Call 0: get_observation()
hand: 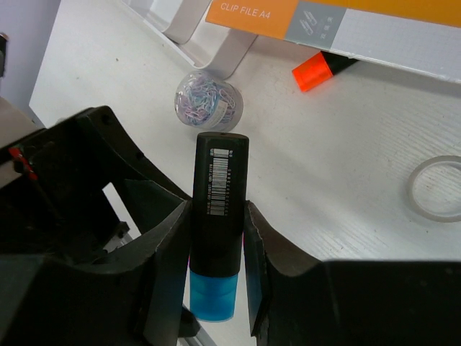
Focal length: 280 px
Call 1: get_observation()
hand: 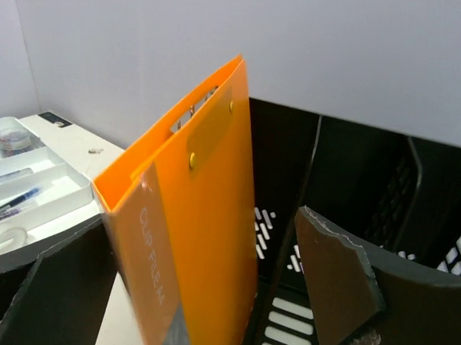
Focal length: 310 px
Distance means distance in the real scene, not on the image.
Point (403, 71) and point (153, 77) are 42.7 centimetres apart.
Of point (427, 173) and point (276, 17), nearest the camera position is point (427, 173).
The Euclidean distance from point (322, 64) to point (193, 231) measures 34.3 centimetres.
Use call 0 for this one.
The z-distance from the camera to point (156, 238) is 9.4 centimetres.
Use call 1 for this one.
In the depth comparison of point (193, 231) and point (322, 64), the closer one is point (193, 231).
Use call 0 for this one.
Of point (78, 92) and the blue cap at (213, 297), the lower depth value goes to the blue cap at (213, 297).
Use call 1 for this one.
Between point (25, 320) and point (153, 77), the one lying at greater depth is point (153, 77).
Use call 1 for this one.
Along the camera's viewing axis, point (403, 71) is 37.9 centimetres out.
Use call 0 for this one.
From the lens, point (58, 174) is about 16.2 centimetres away.
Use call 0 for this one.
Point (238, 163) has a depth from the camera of 12.8 centimetres.
